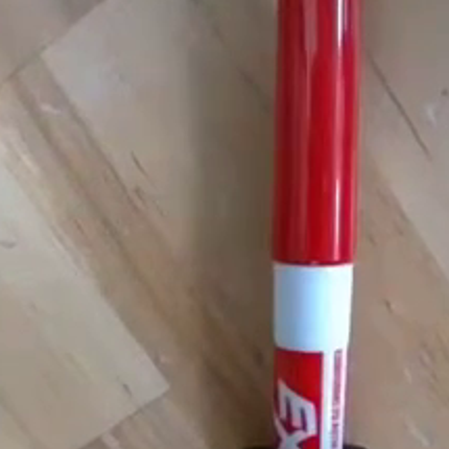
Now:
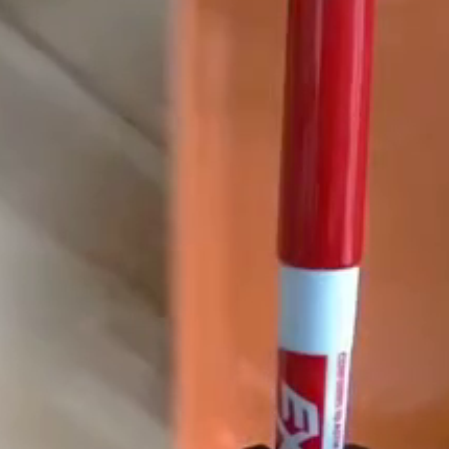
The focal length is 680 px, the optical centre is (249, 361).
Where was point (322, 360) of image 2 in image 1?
moved
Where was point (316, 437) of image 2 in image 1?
moved
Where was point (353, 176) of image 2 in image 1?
moved
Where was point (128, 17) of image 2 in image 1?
out of view
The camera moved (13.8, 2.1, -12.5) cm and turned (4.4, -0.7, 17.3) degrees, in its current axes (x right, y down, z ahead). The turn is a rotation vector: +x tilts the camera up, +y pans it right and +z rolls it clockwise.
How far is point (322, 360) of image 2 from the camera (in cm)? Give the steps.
Same point in image 1: it moved, so can't triangulate
Depth ≈ 8.8 cm
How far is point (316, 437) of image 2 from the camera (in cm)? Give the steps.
Same point in image 1: it moved, so can't triangulate
Depth ≈ 9.2 cm
